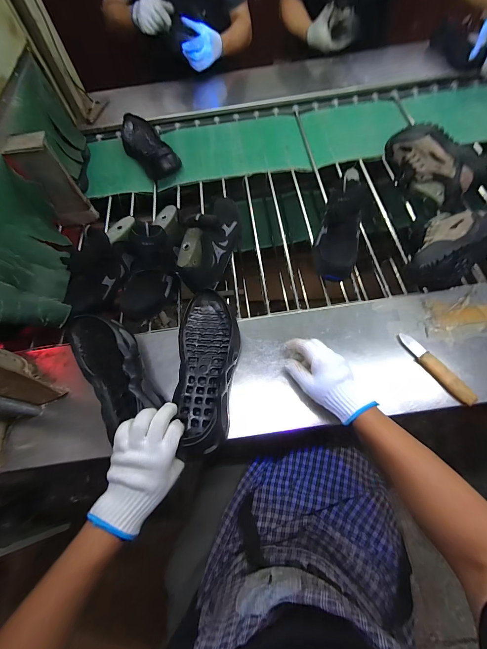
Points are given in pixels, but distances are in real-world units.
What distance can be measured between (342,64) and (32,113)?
1.041 m

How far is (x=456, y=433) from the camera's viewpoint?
111.0 centimetres

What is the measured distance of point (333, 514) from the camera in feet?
1.725

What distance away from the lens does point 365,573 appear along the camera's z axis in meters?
0.462

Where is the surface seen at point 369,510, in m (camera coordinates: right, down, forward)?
(0.235, 0.346, 0.526)

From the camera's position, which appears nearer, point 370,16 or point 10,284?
point 10,284

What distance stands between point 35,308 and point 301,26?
1.411 m

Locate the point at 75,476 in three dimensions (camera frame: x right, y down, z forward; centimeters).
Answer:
(-37.8, 34.2, 63.6)

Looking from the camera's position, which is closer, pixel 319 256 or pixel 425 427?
pixel 319 256

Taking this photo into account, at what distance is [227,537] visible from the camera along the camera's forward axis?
0.510 metres

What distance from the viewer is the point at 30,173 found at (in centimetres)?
63.1

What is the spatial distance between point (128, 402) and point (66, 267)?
37.1cm

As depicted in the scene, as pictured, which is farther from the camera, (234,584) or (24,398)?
(24,398)

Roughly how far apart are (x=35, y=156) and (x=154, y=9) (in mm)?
772

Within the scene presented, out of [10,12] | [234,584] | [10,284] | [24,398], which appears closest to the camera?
[234,584]

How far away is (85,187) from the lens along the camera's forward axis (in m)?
0.816

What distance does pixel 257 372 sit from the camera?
1.811 ft

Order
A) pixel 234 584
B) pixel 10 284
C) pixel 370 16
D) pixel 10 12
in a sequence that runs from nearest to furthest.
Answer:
1. pixel 234 584
2. pixel 10 284
3. pixel 10 12
4. pixel 370 16

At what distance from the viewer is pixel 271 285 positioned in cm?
104.3

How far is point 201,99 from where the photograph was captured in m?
1.138

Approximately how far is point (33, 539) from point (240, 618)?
0.583m

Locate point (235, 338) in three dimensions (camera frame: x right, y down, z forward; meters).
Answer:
(-0.015, 0.028, 0.555)

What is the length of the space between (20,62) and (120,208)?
0.387 meters
